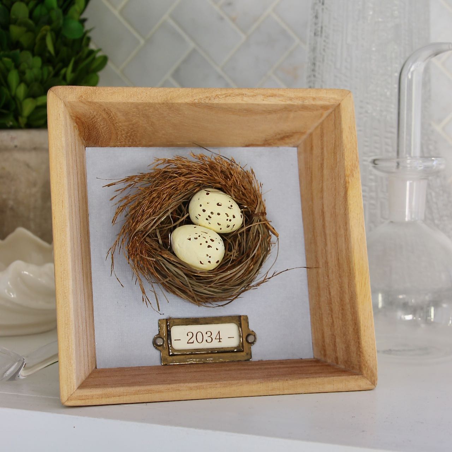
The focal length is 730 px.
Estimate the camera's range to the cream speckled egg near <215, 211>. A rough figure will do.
I'd say 0.46 metres.
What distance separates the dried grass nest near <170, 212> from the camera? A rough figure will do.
Around 0.47 metres.
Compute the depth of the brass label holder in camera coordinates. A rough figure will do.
I'd estimate 0.48 metres.
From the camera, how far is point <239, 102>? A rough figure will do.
About 0.46 metres.
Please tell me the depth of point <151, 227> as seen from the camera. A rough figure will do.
I'd say 0.46 metres.
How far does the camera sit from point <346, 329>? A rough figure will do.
Its depth is about 0.46 metres.
